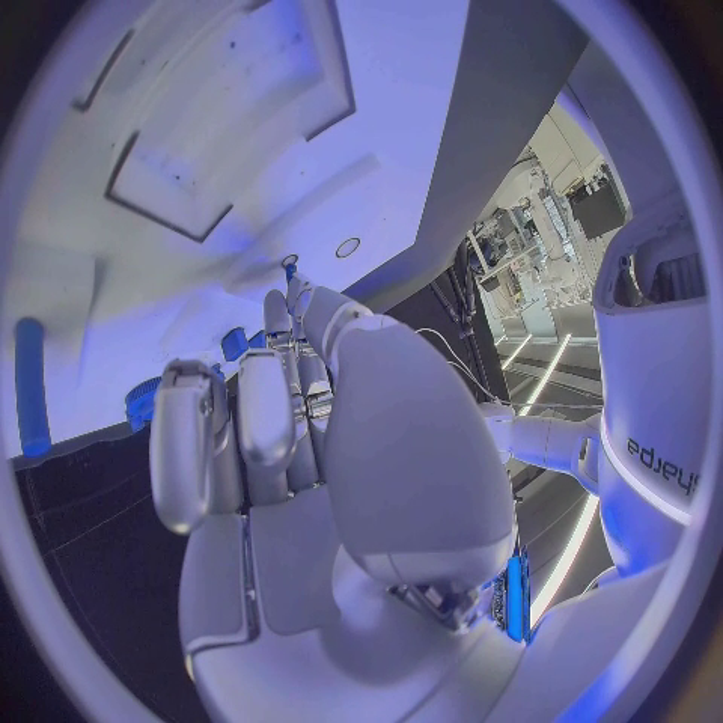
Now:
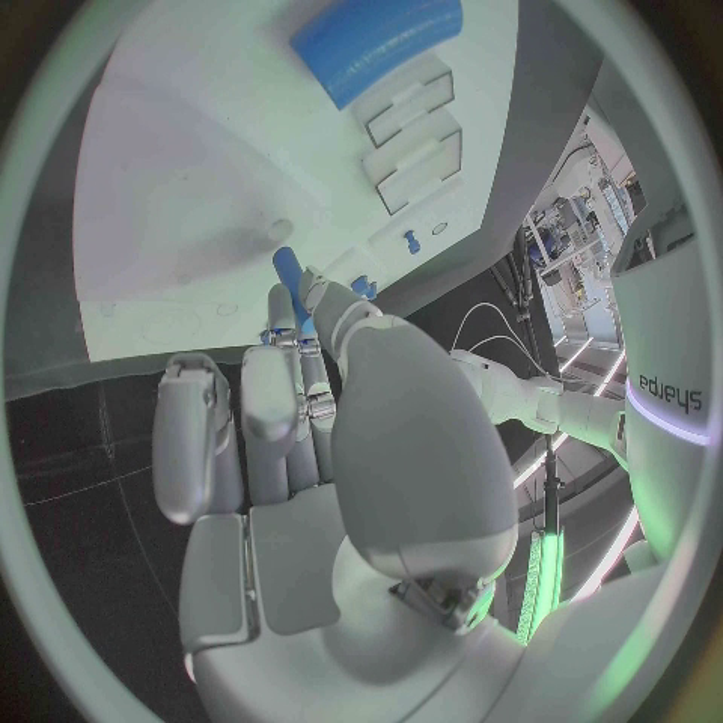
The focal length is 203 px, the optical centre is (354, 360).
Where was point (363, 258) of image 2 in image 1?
[223, 310]
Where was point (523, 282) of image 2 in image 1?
[465, 297]
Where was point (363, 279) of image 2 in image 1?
[237, 336]
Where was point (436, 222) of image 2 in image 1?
[340, 240]
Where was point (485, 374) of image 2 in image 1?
hidden
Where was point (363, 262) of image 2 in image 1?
[228, 315]
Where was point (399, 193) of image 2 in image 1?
[192, 200]
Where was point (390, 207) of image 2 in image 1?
[187, 235]
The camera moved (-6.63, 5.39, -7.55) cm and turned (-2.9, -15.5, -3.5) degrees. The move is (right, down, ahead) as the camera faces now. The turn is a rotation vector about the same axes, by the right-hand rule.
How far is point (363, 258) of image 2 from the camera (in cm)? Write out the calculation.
Match in image 1: (223, 310)
Lens distortion: too large to triangulate
Depth by eye ≈ 22.3 cm
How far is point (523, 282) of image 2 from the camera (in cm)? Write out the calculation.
Match in image 1: (465, 297)
Lens distortion: too large to triangulate
Depth by eye ≈ 56.5 cm
